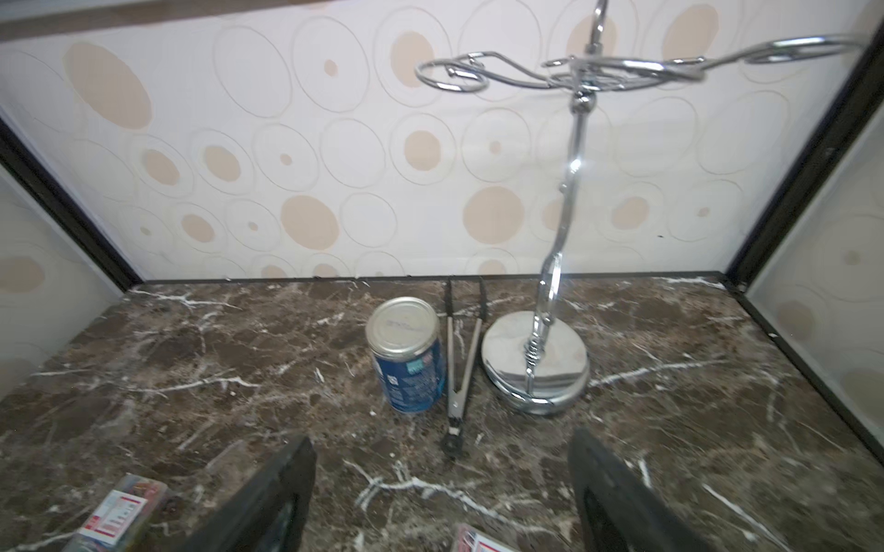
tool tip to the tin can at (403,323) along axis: 22.9 centimeters.
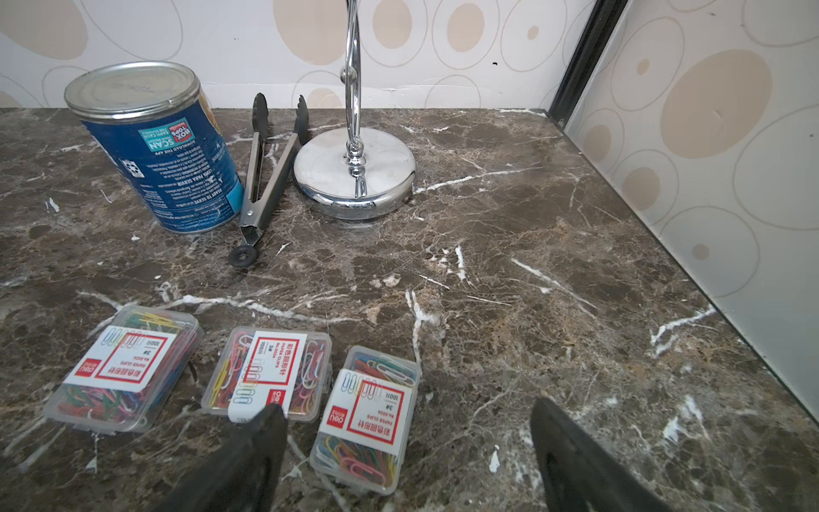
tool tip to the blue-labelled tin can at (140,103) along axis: 16.3 centimeters.
